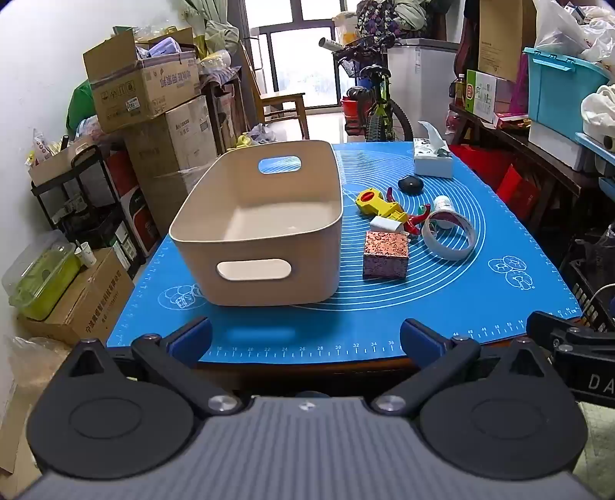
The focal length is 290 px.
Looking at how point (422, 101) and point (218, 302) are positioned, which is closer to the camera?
point (218, 302)

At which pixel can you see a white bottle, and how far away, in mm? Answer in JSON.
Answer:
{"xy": [442, 202], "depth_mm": 446}

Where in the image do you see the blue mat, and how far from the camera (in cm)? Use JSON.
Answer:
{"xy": [461, 300], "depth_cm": 32.8}

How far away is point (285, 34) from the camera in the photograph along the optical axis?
2.571 meters

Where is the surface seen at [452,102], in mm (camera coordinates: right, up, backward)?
(846, 877, -1381)

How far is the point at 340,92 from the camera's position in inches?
119.70

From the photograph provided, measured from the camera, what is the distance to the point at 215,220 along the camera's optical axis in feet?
1.475

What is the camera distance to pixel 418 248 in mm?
417

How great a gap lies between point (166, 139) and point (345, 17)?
2.289m

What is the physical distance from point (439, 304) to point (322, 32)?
340.0 cm

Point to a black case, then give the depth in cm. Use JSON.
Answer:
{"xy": [410, 185], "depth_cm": 53.7}

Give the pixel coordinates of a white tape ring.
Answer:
(448, 238)

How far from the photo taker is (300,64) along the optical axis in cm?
282.4

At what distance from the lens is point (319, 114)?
309.7 centimetres

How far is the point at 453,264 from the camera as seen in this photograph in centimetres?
38.1

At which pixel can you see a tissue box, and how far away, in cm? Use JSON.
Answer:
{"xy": [432, 161], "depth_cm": 57.6}

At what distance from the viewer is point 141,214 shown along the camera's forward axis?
117.7 cm

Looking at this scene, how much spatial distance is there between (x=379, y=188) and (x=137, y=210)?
1105mm

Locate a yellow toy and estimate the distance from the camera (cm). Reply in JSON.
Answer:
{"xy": [379, 203], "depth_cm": 46.5}

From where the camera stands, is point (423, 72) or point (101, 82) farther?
point (423, 72)

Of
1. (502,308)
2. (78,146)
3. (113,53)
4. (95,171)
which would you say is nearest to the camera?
(502,308)

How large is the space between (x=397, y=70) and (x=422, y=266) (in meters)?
1.841

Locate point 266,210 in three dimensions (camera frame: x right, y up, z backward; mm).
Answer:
(-81, 78, -544)
